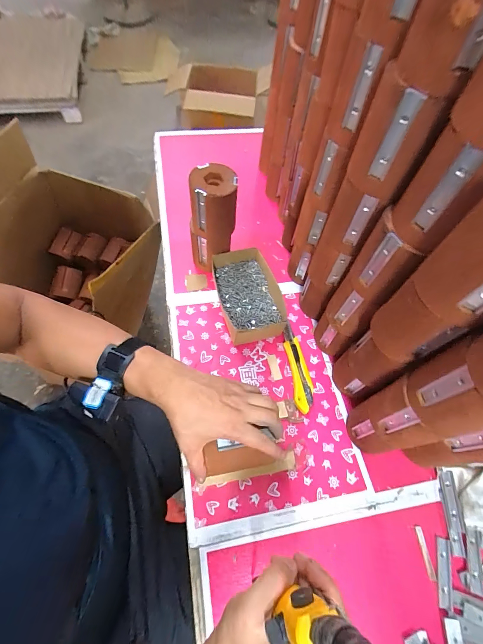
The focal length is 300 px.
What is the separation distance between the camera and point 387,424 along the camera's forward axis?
0.383 metres

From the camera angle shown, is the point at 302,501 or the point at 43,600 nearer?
the point at 43,600

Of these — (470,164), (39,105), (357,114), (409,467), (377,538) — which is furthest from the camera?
(39,105)

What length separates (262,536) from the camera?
423 mm

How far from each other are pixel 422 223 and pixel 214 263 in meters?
0.378

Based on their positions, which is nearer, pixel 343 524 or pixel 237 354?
pixel 343 524

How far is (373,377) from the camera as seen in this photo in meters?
0.419

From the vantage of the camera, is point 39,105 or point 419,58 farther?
point 39,105

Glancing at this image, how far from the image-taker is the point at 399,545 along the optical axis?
1.402 feet

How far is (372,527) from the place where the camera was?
437 mm

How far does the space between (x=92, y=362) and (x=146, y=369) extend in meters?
0.072

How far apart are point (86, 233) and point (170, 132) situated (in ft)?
1.300

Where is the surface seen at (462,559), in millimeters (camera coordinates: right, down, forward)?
(308, 330, 417)

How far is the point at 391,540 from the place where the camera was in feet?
1.411

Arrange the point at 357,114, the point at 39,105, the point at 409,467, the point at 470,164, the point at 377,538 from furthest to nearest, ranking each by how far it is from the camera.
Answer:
the point at 39,105
the point at 409,467
the point at 377,538
the point at 357,114
the point at 470,164

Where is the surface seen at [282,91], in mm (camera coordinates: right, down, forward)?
(80, -446, 581)

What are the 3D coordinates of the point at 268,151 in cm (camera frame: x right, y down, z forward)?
(6.6, -40.8, 71.9)

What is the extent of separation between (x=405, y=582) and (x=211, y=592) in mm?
260

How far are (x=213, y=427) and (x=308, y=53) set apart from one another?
1.876 feet

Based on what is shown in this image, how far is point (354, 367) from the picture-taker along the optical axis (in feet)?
1.487

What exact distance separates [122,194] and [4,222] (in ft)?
1.035

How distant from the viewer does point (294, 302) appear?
615 mm

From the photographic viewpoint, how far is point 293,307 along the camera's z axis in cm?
61.2
